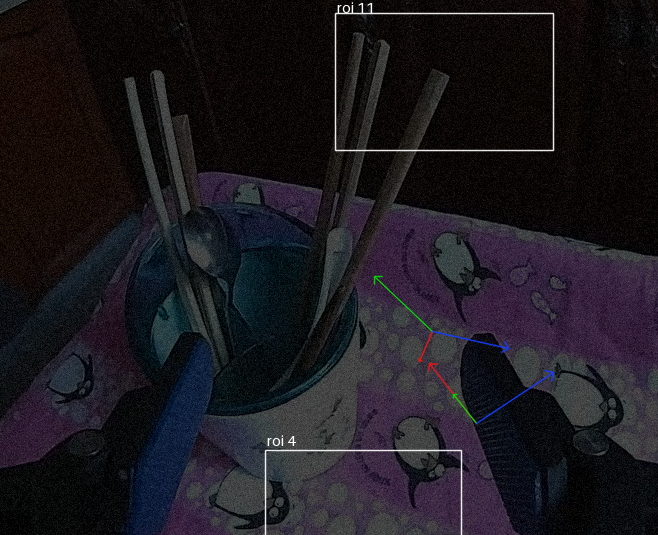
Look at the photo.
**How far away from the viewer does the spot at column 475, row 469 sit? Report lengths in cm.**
approximately 28.4 centimetres

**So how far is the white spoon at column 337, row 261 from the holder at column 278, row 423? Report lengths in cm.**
approximately 8.4 centimetres

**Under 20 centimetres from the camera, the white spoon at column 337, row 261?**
no

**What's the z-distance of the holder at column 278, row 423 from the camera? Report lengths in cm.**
approximately 23.1 centimetres

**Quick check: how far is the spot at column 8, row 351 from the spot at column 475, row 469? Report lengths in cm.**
approximately 122.8 centimetres

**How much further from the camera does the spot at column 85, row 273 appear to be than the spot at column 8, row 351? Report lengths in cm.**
approximately 18.0 centimetres

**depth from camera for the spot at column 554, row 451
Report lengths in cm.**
approximately 8.0 centimetres

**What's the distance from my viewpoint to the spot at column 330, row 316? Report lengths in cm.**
approximately 25.0 centimetres

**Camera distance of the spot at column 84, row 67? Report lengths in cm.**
approximately 108.6 centimetres

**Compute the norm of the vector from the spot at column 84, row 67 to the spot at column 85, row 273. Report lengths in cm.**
approximately 55.6 centimetres

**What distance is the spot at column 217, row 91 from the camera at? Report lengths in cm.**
approximately 97.7 centimetres

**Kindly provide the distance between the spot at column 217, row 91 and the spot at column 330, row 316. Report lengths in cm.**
approximately 85.5 centimetres

